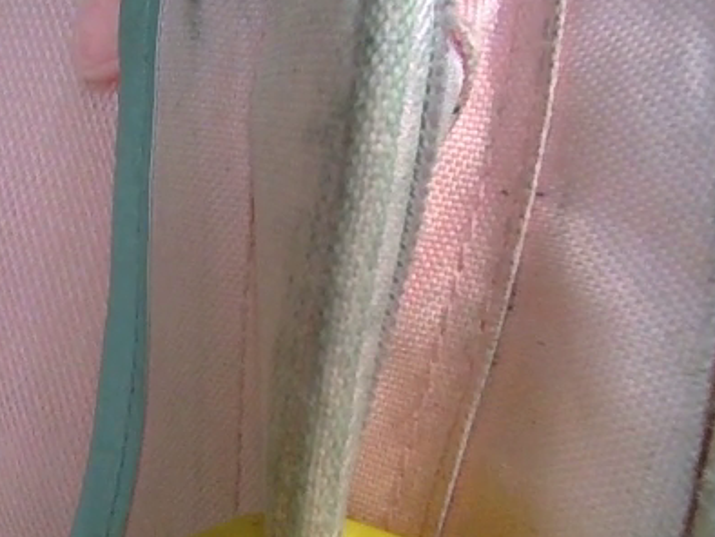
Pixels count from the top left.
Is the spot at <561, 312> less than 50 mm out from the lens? no
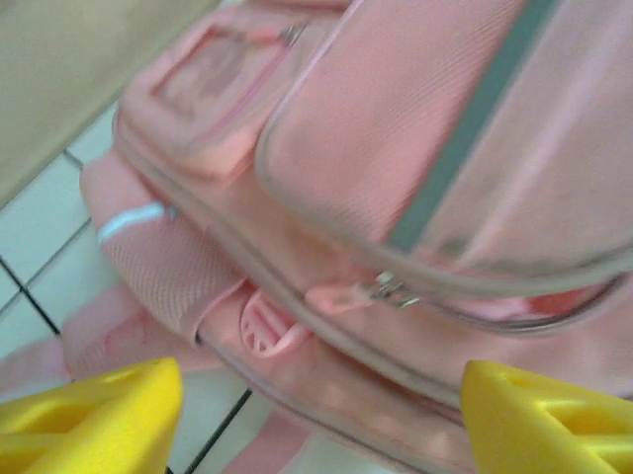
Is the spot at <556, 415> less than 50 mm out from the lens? no
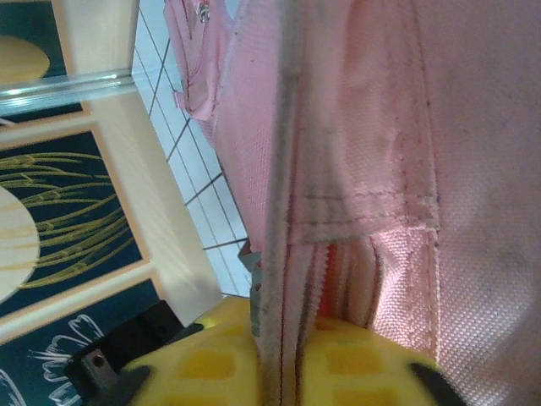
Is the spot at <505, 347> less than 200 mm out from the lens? yes
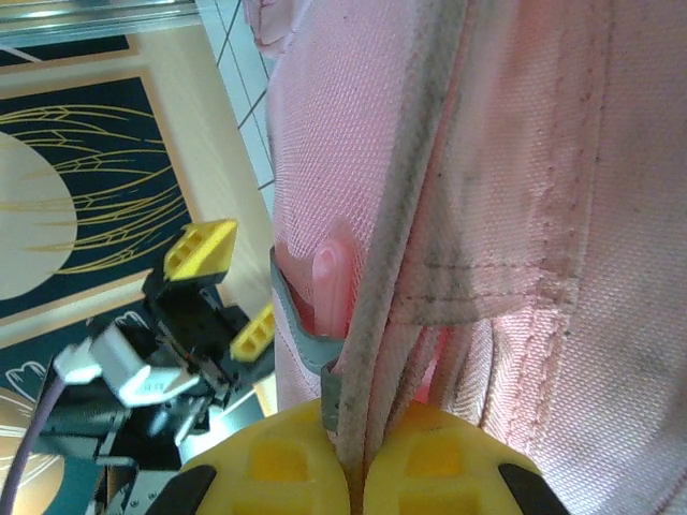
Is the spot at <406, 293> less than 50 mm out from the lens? no
